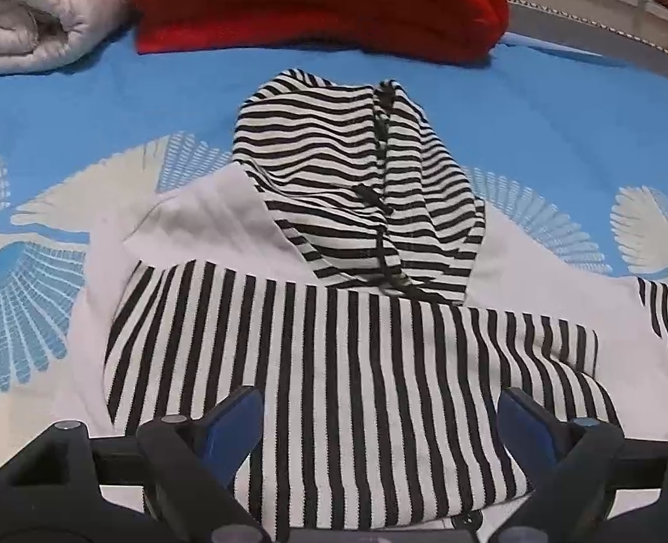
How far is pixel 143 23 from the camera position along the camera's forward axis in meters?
0.632

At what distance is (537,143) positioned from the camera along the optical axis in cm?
57.9

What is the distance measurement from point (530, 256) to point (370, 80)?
0.354 meters

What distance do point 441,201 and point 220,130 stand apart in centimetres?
24.9

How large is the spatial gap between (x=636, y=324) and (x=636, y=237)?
6.00 inches

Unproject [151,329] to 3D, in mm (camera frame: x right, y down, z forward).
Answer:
(-126, 39, 318)

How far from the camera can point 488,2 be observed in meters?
0.627

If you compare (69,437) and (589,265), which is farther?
(589,265)

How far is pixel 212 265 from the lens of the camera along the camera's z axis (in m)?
0.350

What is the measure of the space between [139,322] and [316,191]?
7.86 inches

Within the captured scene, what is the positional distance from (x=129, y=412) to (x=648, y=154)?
0.753m

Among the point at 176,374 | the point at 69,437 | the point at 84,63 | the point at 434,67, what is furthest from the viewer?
the point at 434,67

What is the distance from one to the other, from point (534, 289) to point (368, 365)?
168 millimetres

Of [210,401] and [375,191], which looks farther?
[375,191]

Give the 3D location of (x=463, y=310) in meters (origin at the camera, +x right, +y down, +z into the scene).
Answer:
(0.097, 0.029, 0.356)

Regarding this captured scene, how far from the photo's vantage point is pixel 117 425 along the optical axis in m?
0.269

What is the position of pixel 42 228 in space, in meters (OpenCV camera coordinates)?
(-0.256, -0.038, 0.372)

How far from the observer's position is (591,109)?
68.9 centimetres

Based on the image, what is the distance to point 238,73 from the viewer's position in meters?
0.600

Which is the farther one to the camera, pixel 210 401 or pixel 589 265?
pixel 589 265

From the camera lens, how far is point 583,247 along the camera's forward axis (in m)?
0.454

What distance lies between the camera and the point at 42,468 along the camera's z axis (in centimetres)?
7.7

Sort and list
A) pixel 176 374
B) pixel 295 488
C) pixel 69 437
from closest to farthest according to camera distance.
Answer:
pixel 69 437, pixel 295 488, pixel 176 374
